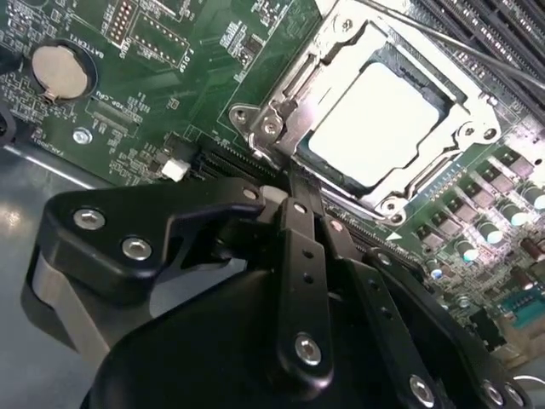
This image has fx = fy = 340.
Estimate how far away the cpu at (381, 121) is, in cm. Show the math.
Real span ~ 4.4 cm
Edges: (342, 172), (410, 85)
Span in pixels = sqrt((410 - 342)**2 + (172 - 85)**2) = 110 px
Depth = focal length * real span / span in pixels = 340 * 4.4 / 110 = 13.6 cm
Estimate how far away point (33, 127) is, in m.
0.146
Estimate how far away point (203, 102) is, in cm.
14.1
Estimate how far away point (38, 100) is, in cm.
14.0
